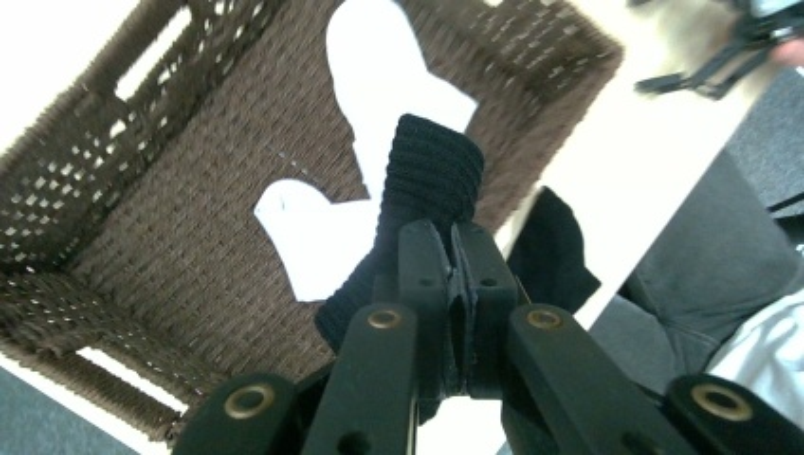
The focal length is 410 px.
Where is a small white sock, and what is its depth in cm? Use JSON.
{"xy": [319, 232], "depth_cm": 36.6}
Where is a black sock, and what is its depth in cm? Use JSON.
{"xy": [420, 203], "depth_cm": 12.8}
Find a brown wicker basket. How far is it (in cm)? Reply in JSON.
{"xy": [143, 279], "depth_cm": 34.9}
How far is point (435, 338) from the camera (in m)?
0.080
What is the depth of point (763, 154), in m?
1.205
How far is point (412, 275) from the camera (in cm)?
8.4
